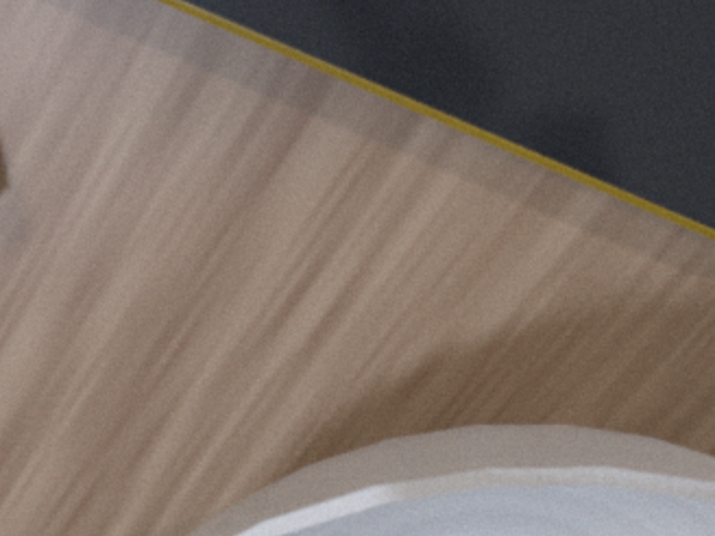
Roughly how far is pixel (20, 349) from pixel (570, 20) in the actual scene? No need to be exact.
13 centimetres
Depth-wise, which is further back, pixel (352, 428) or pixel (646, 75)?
Pixel (352, 428)
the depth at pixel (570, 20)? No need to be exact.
18 centimetres
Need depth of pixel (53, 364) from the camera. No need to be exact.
21 centimetres
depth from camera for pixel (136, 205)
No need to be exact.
20 centimetres
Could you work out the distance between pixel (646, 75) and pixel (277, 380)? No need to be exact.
9 centimetres
